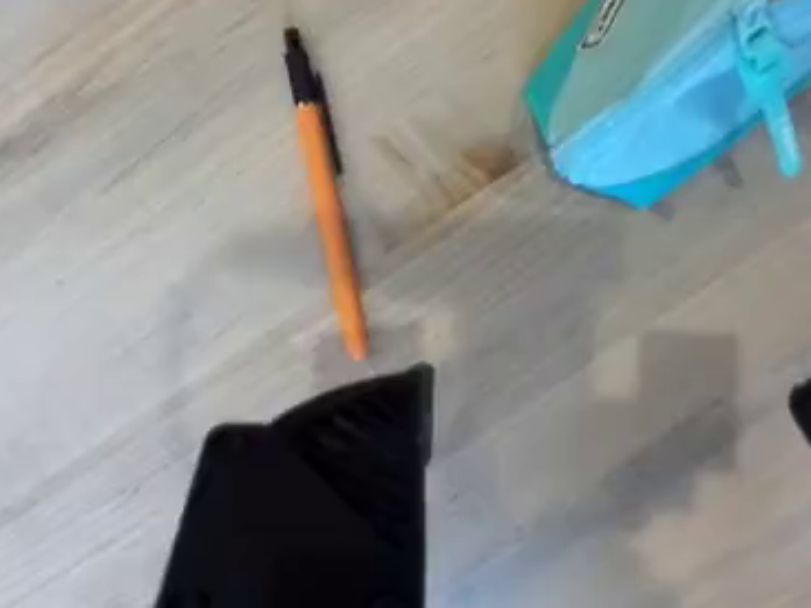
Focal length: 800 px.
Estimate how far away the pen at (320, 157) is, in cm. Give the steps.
Actual span ≈ 14.7 cm
Edges: (293, 27), (363, 360)
Span in pixels = √((363 - 293)² + (360 - 27)²) = 340 px
Depth = focal length · actual span / span in pixels = 800 · 14.7 / 340 = 34.6 cm
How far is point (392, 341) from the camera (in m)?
0.359
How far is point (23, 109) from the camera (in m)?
0.353
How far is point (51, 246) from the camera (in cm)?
35.4
